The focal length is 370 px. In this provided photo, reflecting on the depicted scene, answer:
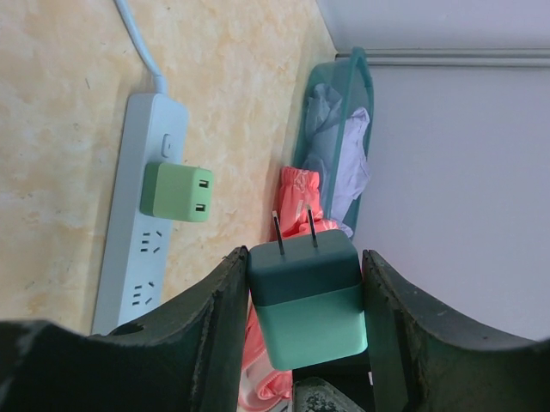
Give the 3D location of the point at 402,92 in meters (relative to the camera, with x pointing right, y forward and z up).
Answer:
(0.282, 0.796, 0.251)

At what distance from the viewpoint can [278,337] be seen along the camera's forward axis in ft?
0.45

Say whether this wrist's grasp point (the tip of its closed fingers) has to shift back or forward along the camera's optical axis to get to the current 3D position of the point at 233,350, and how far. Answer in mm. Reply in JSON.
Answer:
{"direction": "back", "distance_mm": 44}

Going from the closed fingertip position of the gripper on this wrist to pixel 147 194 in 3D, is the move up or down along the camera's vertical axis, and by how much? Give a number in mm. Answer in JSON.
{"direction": "up", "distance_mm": 28}

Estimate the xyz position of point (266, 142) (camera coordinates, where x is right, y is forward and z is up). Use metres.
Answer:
(-0.010, 0.534, 0.090)

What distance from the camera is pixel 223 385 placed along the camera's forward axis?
0.09m

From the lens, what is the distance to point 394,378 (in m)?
0.09

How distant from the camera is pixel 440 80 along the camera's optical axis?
2.515 feet

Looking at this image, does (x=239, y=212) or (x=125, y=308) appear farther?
(x=239, y=212)

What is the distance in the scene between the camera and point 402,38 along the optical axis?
2.427ft

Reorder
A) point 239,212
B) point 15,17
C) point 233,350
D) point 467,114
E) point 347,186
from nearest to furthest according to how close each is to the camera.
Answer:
point 233,350, point 15,17, point 239,212, point 347,186, point 467,114

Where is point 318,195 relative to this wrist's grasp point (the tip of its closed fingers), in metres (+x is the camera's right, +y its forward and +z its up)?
(0.051, 0.390, 0.035)

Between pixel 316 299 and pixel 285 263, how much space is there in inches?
0.70

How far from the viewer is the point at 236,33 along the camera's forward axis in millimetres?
426

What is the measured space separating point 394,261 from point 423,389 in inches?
28.23

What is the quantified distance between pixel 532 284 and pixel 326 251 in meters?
0.70

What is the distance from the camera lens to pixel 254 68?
0.47 m

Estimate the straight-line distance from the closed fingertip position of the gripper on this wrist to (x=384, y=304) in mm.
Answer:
54

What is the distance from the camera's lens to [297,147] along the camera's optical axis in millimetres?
640

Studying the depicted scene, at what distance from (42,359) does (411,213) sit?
2.542ft

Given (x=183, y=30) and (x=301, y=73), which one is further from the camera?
(x=301, y=73)

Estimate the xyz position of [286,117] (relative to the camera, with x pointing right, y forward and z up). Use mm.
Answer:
(19, 587, 140)

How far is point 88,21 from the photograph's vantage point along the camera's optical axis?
0.26 metres

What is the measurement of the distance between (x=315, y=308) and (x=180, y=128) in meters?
0.23

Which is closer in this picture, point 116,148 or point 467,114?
point 116,148

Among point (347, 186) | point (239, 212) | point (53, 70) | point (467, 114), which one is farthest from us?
point (467, 114)

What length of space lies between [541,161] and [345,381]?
0.67 metres
